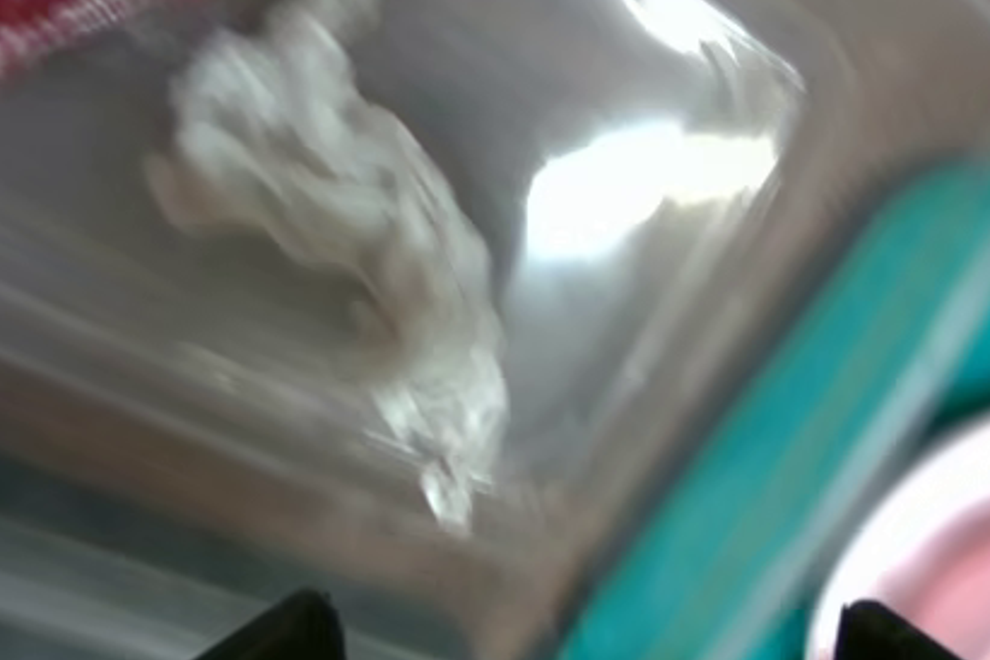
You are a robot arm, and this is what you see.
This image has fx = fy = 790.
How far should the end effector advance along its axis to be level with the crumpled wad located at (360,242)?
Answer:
approximately 127mm
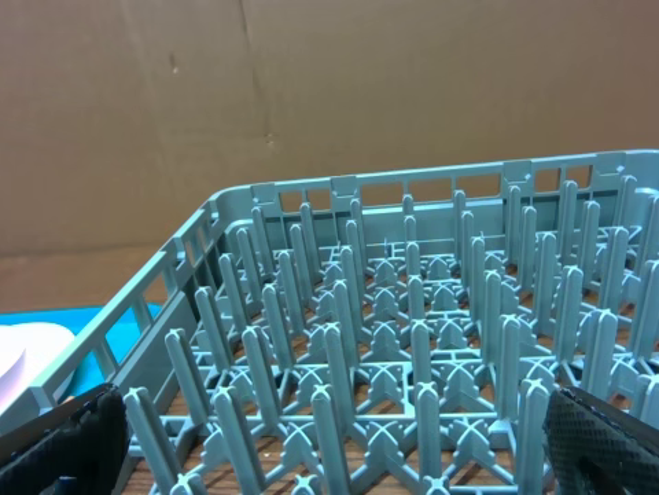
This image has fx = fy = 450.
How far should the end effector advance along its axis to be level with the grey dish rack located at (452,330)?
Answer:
approximately 239mm
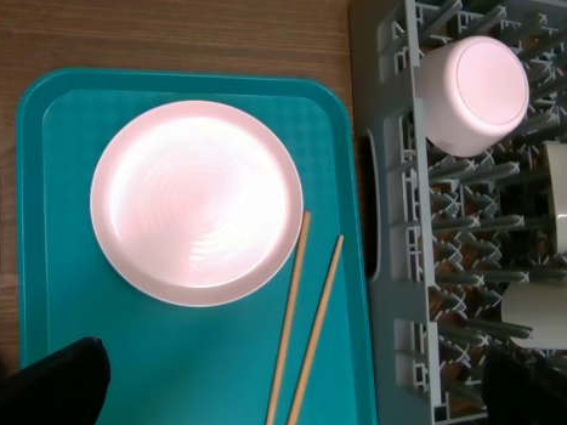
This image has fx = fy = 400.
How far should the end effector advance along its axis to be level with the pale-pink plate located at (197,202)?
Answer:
approximately 268mm
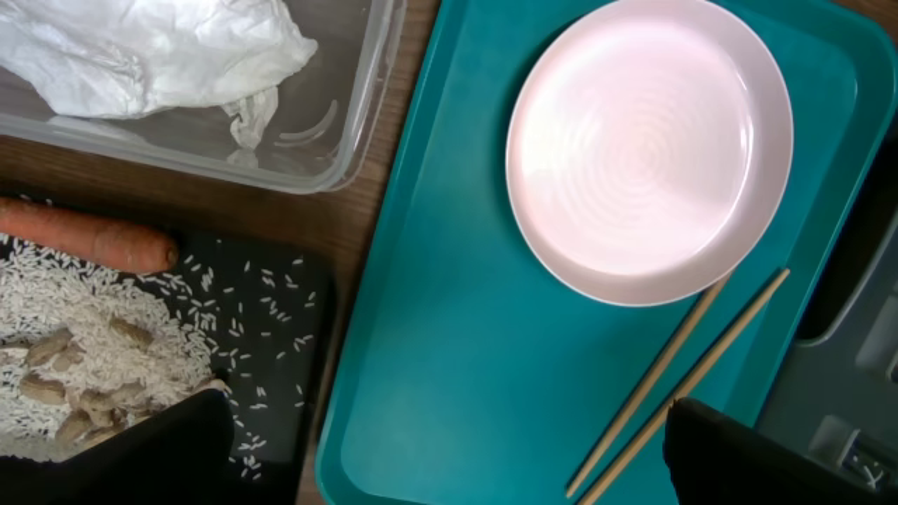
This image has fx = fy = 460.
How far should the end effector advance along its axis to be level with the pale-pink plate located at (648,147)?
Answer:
approximately 222mm
